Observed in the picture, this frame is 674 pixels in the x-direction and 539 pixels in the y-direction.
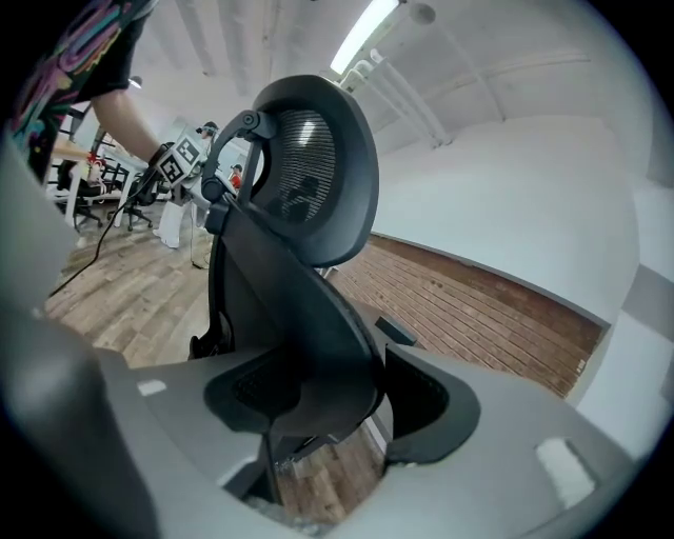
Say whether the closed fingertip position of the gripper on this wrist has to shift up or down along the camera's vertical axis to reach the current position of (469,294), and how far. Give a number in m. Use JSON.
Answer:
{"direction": "down", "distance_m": 0.131}

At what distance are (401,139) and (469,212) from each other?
1.884m

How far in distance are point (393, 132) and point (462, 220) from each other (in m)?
1.994

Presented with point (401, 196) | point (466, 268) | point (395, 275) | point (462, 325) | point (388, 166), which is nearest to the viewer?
point (462, 325)

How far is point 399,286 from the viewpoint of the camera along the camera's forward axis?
1405mm

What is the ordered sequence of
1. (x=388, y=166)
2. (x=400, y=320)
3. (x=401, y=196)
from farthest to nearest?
(x=388, y=166) → (x=401, y=196) → (x=400, y=320)

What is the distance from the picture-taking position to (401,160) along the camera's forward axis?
79.90 inches

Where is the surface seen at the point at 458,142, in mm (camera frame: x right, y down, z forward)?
(1305, -1350, 1220)

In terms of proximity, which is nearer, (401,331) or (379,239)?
(401,331)

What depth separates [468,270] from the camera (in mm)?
943

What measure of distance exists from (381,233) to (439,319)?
3.676ft

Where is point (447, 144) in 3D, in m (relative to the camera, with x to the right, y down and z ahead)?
(1.253, -1.410, 1.359)

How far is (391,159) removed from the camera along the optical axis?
2316 millimetres

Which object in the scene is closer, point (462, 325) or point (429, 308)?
point (462, 325)

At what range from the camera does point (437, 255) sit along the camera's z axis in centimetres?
120.1

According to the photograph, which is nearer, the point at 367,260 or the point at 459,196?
the point at 459,196

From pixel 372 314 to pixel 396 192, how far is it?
1560 millimetres

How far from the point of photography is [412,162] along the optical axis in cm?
180.0

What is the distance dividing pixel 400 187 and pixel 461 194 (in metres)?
0.870

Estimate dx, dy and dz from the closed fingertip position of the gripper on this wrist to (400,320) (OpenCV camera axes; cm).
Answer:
(52.6, 39.9, 113.9)

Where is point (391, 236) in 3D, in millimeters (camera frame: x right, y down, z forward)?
(560, -322, 1633)

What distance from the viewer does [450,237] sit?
1.054 meters

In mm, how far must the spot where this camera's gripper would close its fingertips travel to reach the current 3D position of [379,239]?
1940

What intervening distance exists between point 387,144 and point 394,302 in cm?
264.4

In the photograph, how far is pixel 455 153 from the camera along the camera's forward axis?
4.027 feet

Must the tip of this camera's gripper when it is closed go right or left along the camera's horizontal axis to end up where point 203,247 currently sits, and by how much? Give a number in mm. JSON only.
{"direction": "left", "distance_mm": 1887}

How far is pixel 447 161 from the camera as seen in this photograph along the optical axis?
1.301 metres
